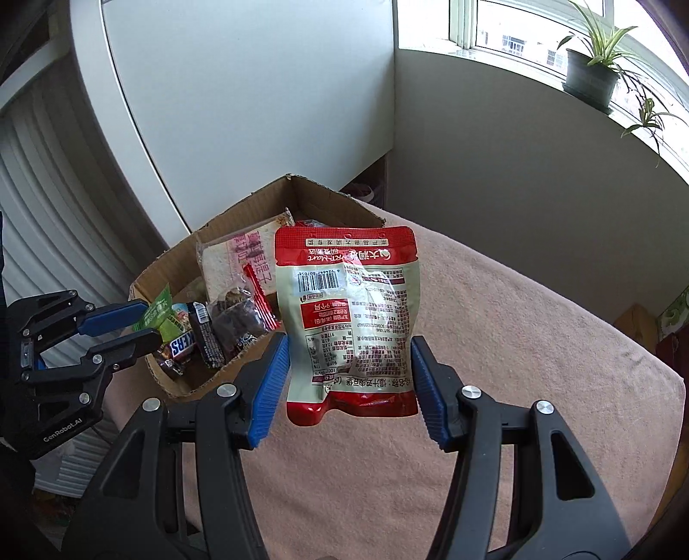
Destination is the red pouch near (348, 286). Moving the box near (305, 197) there: closer to the camera or farther from the camera? Answer in JSON.
Answer: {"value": "closer"}
Is the width of the red pouch near (348, 286) small enough for fingers that open to 10 cm? Answer in JSON.
Answer: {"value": true}
In the camera image, is the box near (305, 197) up or down from the red pouch near (348, 286)? Answer in JSON.
Answer: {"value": "up"}
